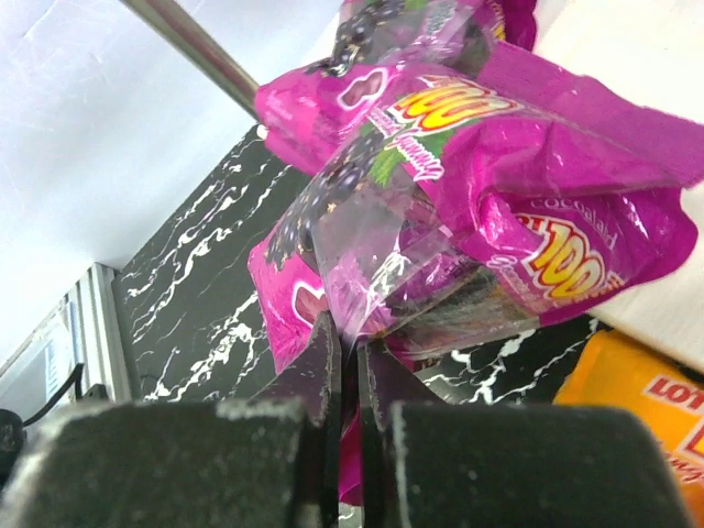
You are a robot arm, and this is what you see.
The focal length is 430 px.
Q: Estimate the camera's range to the surface at (425, 34). (in metres)
A: 0.234 meters
Q: What distance separates the surface at (246, 207) from the camera, in metres?
A: 0.487 meters
Q: Give me the range from the camera to the surface at (238, 327). (in metres)
A: 0.427 meters
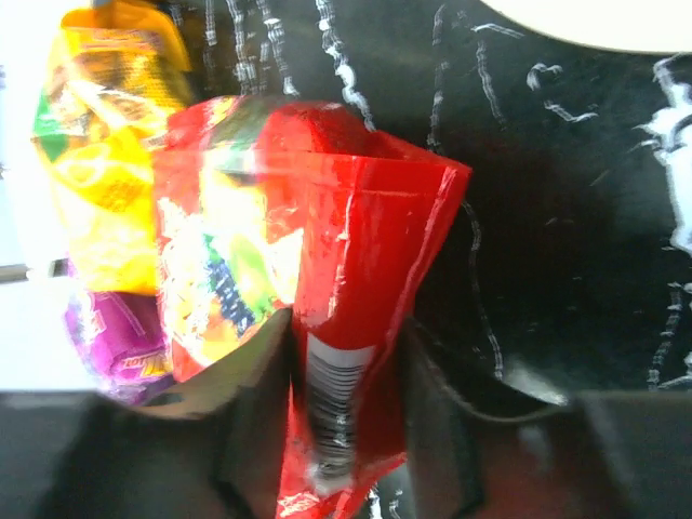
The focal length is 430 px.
Q: Estimate the camera's range to the surface at (497, 64). (in metres)
A: 0.131 meters
Q: What distance separates the surface at (56, 198) from the camera, in metres?
A: 0.252 meters
Q: Give me the range from the camera to the surface at (661, 322). (in metres)
A: 0.110 meters
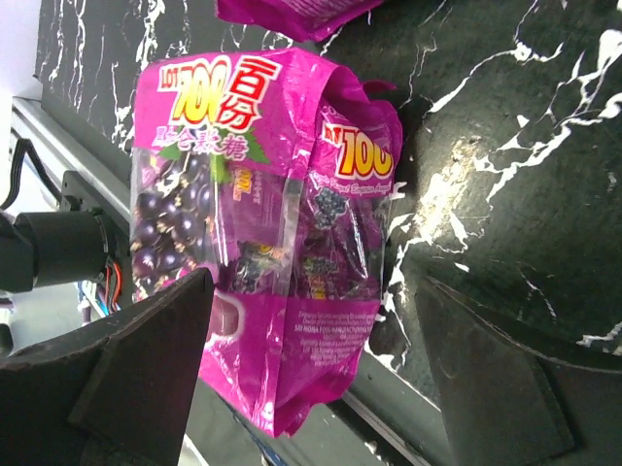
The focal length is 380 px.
Q: Estimate the camera's range to the surface at (187, 343). (in metres)
A: 0.121 meters
Q: What distance separates the surface at (78, 185) from the camera, in metres?
A: 0.373 meters
Q: Give me the range from the camera to the surface at (299, 344). (in metres)
A: 0.157 meters
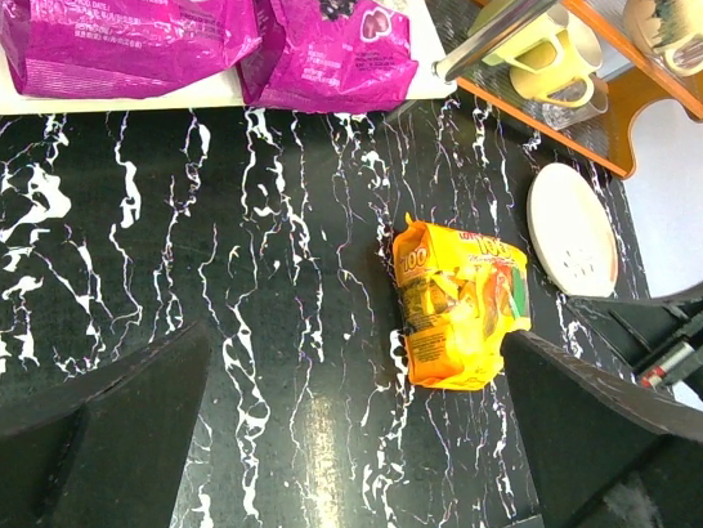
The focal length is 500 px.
Q: Estimate the camera's range to the surface at (402, 129). (in metres)
A: 0.571 meters
Q: What distance separates the surface at (268, 218) from the camera, in metres?
A: 0.437 meters
Q: Give me the range from the camera to the surface at (236, 162). (in metres)
A: 0.433 meters
